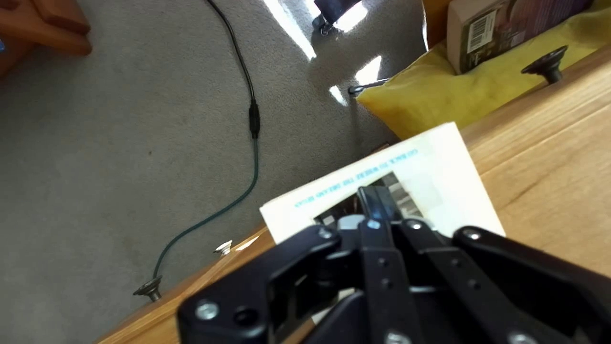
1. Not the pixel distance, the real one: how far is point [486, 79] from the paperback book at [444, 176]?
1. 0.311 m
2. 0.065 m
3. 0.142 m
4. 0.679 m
1
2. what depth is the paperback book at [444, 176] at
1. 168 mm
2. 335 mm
1
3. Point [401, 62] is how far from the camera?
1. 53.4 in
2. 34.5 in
2
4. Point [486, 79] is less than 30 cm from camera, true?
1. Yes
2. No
2
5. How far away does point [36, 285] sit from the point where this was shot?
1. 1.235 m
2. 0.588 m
1
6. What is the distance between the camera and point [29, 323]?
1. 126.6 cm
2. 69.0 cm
1
